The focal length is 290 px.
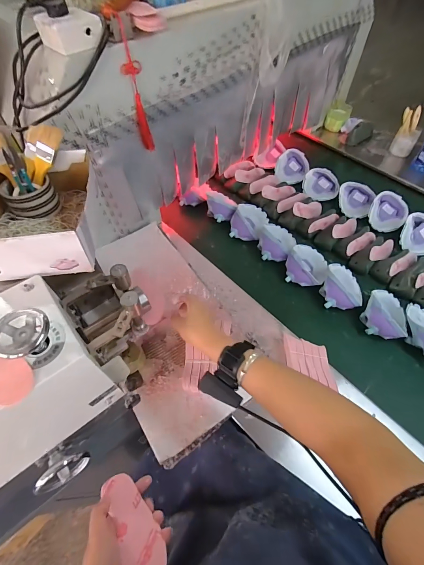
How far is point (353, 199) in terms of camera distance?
100.4 cm

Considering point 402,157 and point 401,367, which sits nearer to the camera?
point 401,367

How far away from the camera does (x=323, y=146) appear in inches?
46.84

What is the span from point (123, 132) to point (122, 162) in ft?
0.23

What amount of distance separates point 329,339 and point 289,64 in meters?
0.85

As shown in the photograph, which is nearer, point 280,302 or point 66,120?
point 66,120

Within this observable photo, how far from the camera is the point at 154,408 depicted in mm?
591

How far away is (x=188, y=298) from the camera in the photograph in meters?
0.53

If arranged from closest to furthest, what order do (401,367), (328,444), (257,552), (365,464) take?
(257,552), (365,464), (328,444), (401,367)

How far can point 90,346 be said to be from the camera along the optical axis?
17.97 inches

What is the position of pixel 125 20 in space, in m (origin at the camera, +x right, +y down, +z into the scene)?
(-0.162, -0.490, 0.538)

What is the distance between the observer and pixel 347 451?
326mm

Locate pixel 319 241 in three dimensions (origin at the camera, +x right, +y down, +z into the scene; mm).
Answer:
(339, -130, 906)

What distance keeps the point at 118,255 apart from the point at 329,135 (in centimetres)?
110.8

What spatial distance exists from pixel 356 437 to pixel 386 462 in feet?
0.11

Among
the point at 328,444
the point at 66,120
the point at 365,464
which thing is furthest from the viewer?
the point at 66,120

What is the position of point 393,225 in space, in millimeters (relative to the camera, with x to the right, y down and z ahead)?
(610, -191, 964)

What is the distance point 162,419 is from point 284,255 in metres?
0.54

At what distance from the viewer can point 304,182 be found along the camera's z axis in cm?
105.6

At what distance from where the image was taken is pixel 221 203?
0.92m

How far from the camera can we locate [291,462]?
0.55m

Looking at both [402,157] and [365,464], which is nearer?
[365,464]

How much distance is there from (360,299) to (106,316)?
0.63 meters
